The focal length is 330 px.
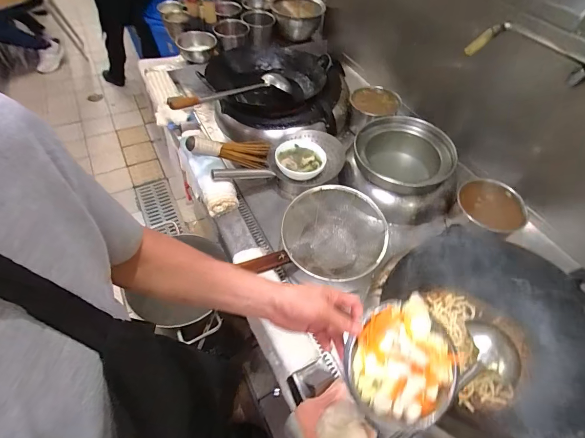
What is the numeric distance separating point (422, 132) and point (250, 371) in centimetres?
115.7

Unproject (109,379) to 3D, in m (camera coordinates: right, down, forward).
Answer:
(-0.158, 0.138, 0.284)

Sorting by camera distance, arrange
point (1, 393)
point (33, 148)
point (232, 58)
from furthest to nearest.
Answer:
1. point (232, 58)
2. point (33, 148)
3. point (1, 393)

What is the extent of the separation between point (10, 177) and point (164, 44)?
2.401 metres

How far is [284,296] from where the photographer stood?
481mm

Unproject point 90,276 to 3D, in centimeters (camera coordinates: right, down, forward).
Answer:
(-17.0, 4.8, 27.6)

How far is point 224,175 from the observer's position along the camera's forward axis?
3.164 ft

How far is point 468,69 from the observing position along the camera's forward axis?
128.9 centimetres

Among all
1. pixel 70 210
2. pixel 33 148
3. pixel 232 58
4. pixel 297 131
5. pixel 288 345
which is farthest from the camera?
pixel 232 58

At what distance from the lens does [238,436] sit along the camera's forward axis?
50.46 inches

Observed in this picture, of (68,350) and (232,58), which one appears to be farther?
(232,58)

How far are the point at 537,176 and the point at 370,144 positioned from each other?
0.590 m

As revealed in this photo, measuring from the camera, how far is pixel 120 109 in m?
2.461

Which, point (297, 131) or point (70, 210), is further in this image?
point (297, 131)

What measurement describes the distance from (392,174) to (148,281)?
826 mm

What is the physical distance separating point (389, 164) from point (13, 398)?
3.480ft

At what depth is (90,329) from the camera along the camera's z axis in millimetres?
267

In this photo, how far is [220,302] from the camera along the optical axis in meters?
0.484

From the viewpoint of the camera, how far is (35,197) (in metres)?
0.230

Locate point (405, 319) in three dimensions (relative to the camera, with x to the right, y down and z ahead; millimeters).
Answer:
(172, 154, 502)

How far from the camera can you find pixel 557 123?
1043 mm

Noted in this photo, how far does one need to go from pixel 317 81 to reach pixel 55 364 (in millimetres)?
1257

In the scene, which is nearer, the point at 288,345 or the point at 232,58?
the point at 288,345
